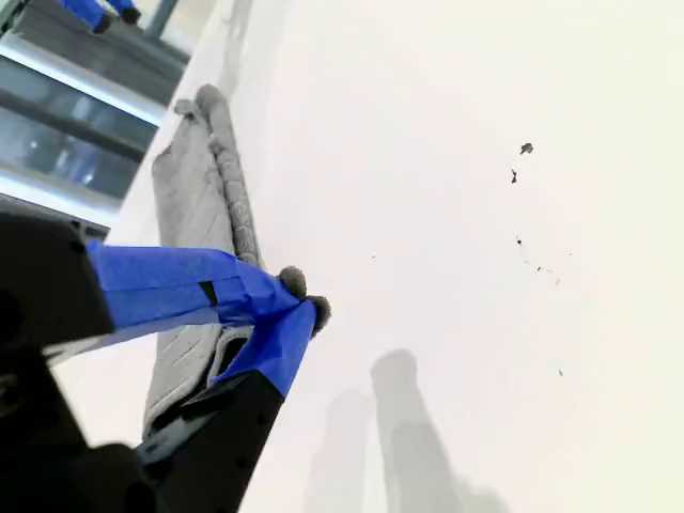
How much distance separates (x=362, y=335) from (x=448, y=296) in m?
0.039

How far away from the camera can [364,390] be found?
16.2cm

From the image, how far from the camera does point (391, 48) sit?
218mm

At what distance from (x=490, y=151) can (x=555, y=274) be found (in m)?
0.048

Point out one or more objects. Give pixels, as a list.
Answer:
- towel (193,204)

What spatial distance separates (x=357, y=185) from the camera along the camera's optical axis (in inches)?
8.02

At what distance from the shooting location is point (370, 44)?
0.237 m

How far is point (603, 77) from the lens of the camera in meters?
0.127

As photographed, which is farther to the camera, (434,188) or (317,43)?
(317,43)

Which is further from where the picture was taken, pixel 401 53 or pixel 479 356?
pixel 401 53

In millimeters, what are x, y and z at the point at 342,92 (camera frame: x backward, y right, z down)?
(-243, -2, -82)

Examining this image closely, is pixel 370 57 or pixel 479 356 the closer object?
pixel 479 356

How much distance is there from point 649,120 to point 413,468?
10.8cm

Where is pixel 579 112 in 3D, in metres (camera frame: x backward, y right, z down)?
(-0.129, 0.062, -0.038)

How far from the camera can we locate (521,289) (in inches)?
5.02

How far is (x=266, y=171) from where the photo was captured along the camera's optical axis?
28.8 cm

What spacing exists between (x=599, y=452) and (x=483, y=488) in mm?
30

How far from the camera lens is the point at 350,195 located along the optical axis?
0.206m
